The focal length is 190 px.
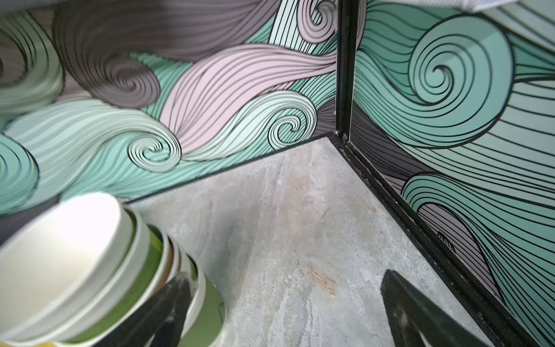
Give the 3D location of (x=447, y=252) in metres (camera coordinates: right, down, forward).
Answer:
(0.272, 0.128, 0.328)

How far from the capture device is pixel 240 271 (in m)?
0.316

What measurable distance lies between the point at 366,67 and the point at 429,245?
331 millimetres

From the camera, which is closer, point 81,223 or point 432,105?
point 81,223

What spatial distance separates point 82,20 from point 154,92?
0.416 ft

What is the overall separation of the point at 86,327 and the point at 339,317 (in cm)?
25.1

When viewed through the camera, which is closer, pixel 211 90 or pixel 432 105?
pixel 432 105

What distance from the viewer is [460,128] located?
0.263m

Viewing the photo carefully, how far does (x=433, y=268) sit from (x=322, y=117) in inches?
15.36

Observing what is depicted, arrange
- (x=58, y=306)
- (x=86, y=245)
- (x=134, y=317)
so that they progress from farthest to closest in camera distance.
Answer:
1. (x=86, y=245)
2. (x=58, y=306)
3. (x=134, y=317)

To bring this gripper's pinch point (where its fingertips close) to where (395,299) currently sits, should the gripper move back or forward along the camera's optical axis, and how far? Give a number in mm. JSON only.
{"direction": "back", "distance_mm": 20}

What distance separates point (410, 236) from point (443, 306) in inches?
3.52

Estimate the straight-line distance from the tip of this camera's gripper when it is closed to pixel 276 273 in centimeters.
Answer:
23.4

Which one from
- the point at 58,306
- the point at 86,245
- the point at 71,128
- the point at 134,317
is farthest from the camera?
the point at 71,128

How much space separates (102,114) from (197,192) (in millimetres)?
233

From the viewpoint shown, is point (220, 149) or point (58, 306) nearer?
point (58, 306)

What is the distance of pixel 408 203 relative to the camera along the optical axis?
40.1cm

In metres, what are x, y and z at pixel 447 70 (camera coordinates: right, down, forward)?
(0.213, -0.124, 0.257)

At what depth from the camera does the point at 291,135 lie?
54.6 cm

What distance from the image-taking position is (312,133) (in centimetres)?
55.9

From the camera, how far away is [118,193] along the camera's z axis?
49.6 centimetres

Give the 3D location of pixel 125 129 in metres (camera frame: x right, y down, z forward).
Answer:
(-0.345, -0.083, 0.420)

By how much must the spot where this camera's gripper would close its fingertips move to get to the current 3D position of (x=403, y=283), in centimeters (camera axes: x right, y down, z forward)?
(4.6, -1.0, -2.0)

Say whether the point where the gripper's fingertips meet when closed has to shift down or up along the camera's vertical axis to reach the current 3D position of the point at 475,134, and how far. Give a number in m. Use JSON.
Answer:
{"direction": "up", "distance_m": 0.093}

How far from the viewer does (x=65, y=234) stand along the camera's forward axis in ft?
0.500

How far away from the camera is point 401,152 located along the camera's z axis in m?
0.381

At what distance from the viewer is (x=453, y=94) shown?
260 millimetres
